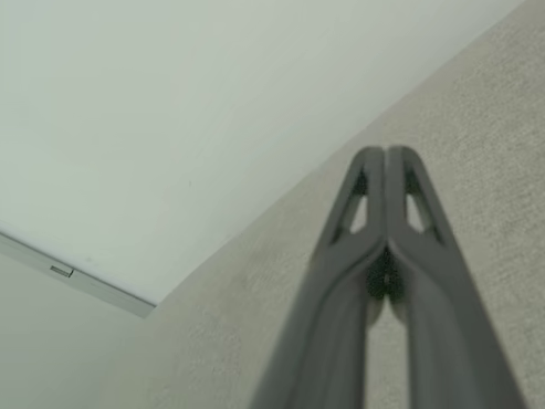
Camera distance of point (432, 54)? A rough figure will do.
approx. 62cm
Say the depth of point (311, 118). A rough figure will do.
approx. 73cm
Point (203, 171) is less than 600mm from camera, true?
no
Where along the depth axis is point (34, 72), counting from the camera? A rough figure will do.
approx. 78cm
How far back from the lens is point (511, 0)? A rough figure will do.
approx. 54cm
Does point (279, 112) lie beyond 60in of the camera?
no
